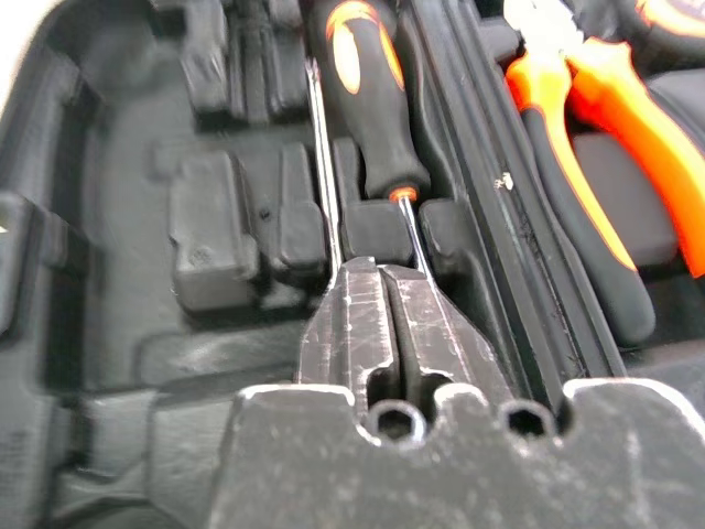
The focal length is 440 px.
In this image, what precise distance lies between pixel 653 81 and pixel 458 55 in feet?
0.210

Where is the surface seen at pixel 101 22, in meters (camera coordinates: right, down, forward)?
(-0.095, -0.090, 0.164)

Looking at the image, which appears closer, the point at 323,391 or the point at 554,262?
the point at 323,391

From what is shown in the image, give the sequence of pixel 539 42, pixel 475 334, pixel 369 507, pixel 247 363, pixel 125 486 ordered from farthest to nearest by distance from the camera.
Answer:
pixel 539 42
pixel 247 363
pixel 125 486
pixel 475 334
pixel 369 507

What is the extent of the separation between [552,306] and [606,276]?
1.8 cm

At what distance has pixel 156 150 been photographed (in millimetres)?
149

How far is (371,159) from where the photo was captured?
132mm

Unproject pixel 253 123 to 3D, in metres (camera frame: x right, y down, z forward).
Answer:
(-0.034, -0.048, 0.153)

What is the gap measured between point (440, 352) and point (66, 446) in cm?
9.1

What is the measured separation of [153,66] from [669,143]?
0.179 m

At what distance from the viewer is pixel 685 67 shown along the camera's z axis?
5.87 inches

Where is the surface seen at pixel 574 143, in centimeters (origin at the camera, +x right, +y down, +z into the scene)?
(7.0, -3.6, 13.7)

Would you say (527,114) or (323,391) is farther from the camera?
(527,114)

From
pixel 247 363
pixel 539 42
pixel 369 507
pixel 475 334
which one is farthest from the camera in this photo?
pixel 539 42

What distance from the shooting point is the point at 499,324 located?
0.108m

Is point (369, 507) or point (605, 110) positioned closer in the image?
point (369, 507)

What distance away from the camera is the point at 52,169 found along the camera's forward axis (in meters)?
0.131

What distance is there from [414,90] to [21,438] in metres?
0.143

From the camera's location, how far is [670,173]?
0.128m

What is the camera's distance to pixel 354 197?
12.8cm

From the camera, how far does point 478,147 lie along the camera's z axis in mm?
126

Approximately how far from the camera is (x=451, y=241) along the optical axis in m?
0.118

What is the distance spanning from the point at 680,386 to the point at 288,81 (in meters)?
0.146
